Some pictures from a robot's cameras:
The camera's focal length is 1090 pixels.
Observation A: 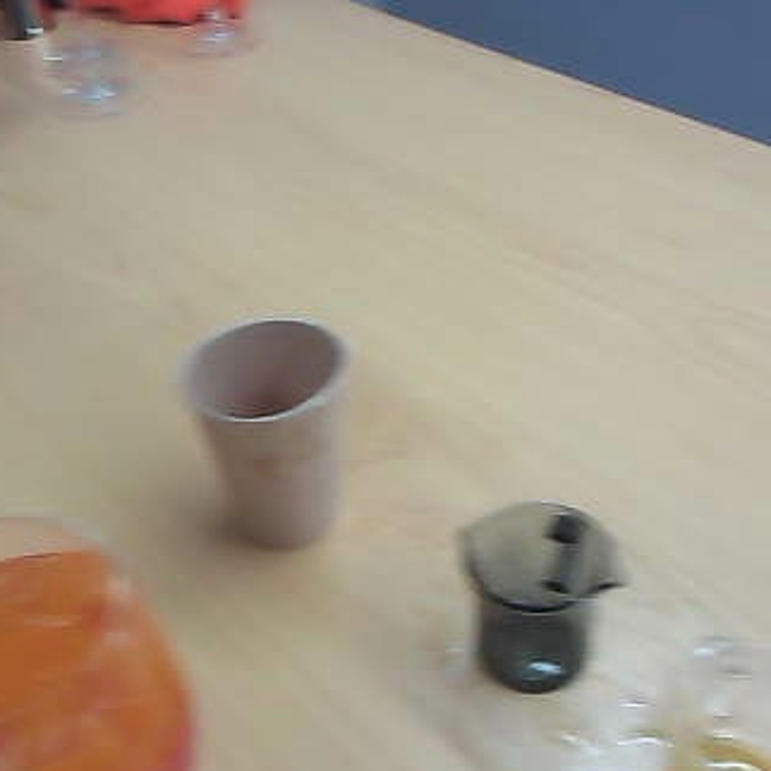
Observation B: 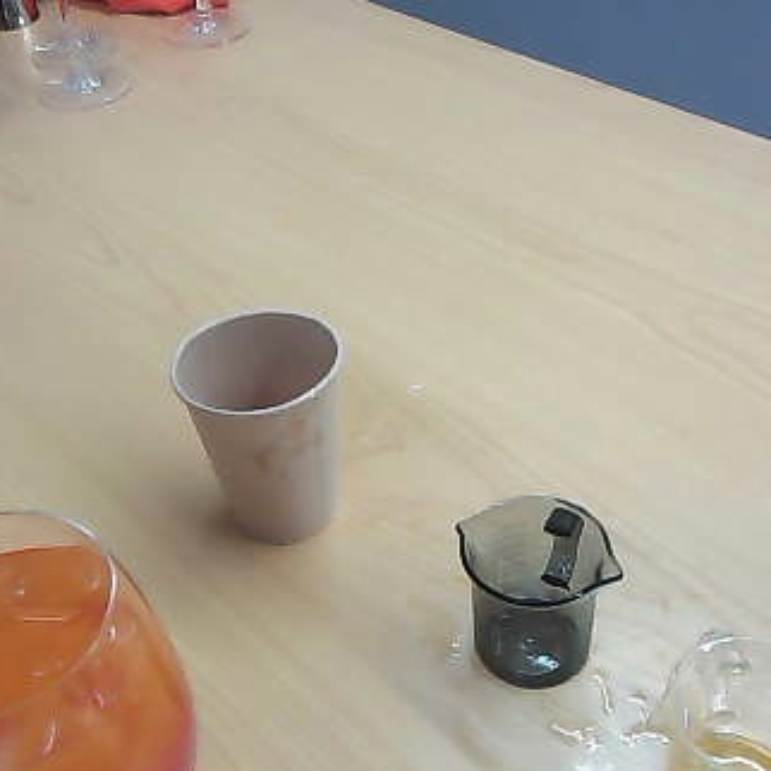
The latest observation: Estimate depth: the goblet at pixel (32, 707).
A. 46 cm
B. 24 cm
B
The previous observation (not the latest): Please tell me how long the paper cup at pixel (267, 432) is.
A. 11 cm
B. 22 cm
A
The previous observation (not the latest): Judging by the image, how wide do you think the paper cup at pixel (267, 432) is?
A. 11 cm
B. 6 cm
B
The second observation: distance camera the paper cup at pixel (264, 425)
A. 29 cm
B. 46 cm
B
